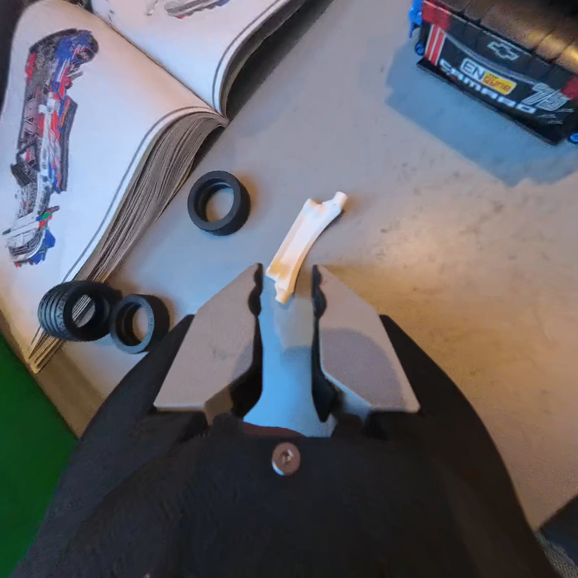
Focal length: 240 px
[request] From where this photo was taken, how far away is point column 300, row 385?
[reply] 0.152 metres.
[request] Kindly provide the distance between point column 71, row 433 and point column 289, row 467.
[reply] 0.242 metres.
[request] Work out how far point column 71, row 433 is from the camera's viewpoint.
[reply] 0.198 metres.
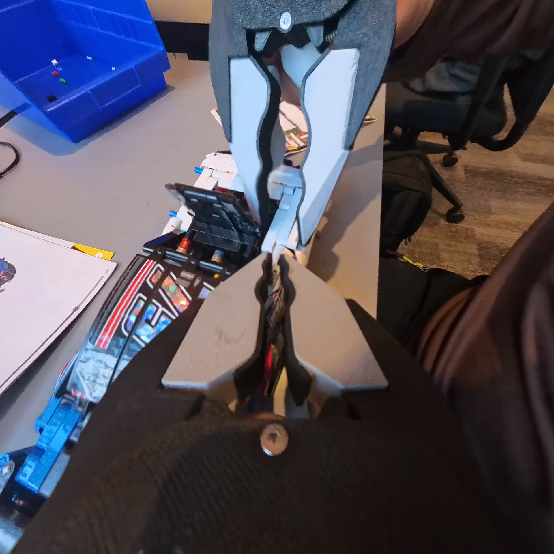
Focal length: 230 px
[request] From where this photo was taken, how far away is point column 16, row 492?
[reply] 0.121 metres.
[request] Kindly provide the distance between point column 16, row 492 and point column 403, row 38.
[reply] 0.346 metres.
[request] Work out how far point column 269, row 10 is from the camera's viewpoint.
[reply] 0.111 metres.
